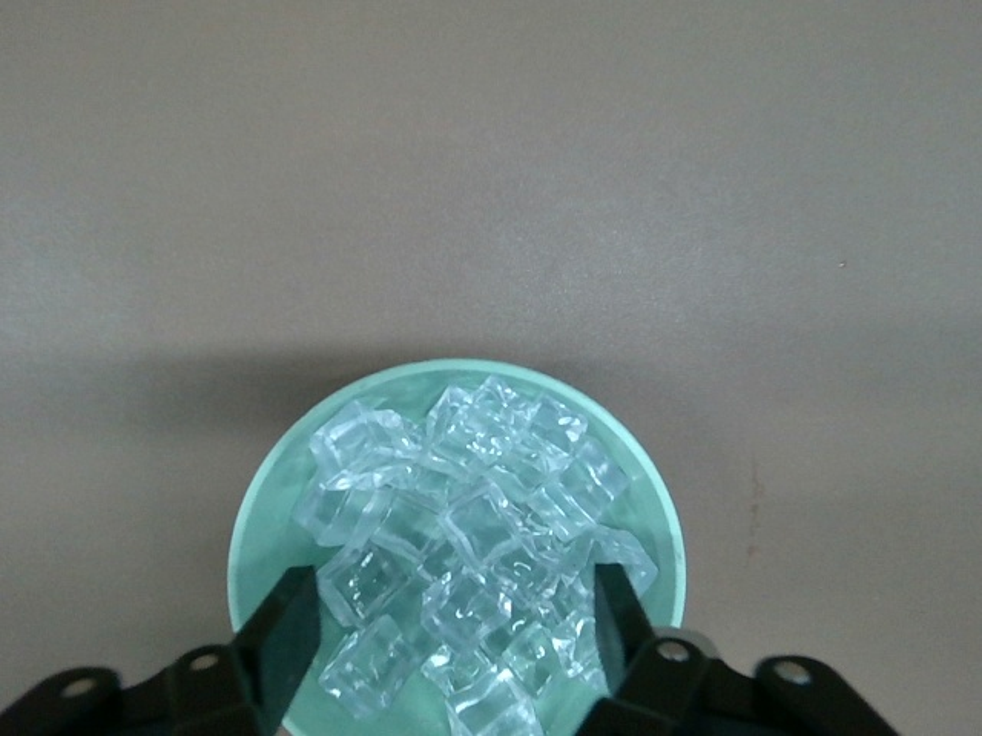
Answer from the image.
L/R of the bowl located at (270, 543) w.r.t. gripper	Left
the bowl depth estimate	17.9 cm
